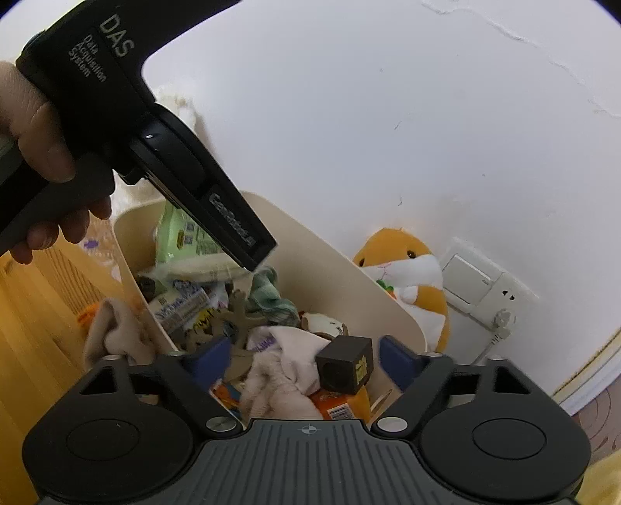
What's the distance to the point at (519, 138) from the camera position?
It's 24.2 cm away.
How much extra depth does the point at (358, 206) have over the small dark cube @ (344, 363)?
Roughly 17.2 cm farther from the camera.
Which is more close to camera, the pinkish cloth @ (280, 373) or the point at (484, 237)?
The pinkish cloth @ (280, 373) is in front.
